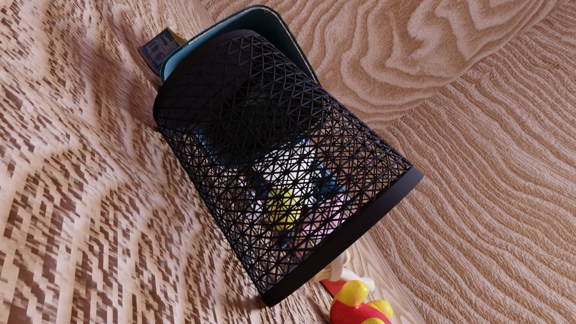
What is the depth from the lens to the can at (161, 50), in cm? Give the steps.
Opposite edges: (174, 32), (147, 65)
Physical size across the view ~ 6.8 cm
Size in pixels = sqrt((174 - 147)**2 + (65 - 32)**2) = 43 px
Focal length ~ 410 px
Depth = focal length * physical size / size in pixels = 410 * 6.8 / 43 = 64.8 cm
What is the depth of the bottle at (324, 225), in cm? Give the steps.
Opposite edges: (294, 245), (346, 197)
Physical size across the view ~ 14.3 cm
Size in pixels = sqrt((346 - 294)**2 + (245 - 197)**2) = 71 px
Depth = focal length * physical size / size in pixels = 410 * 14.3 / 71 = 82.6 cm
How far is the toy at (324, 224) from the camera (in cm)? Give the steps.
Opposite edges: (291, 247), (348, 196)
Physical size across the view ~ 13.3 cm
Size in pixels = sqrt((348 - 291)**2 + (247 - 196)**2) = 76 px
Depth = focal length * physical size / size in pixels = 410 * 13.3 / 76 = 71.8 cm
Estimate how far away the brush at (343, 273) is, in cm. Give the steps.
Opposite edges: (340, 254), (372, 292)
Physical size across the view ~ 8.2 cm
Size in pixels = sqrt((372 - 340)**2 + (292 - 254)**2) = 50 px
Depth = focal length * physical size / size in pixels = 410 * 8.2 / 50 = 67.2 cm
